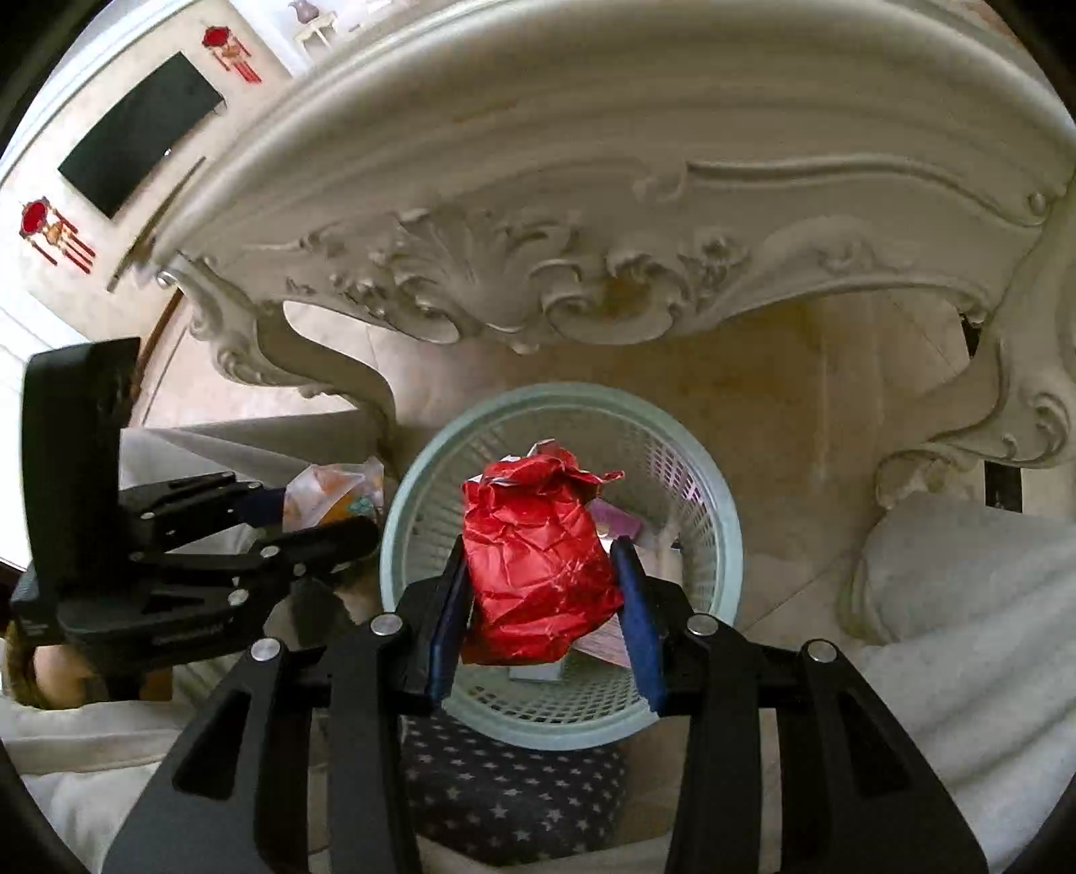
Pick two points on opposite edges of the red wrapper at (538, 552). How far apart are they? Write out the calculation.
Real size ≈ 3.7 cm
Endpoints: (465, 552), (605, 553)
Apparent size = √((605 − 465)² + (553 − 552)²) = 140 px
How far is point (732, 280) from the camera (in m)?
0.169
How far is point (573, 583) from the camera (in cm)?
9.9
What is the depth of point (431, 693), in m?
0.063
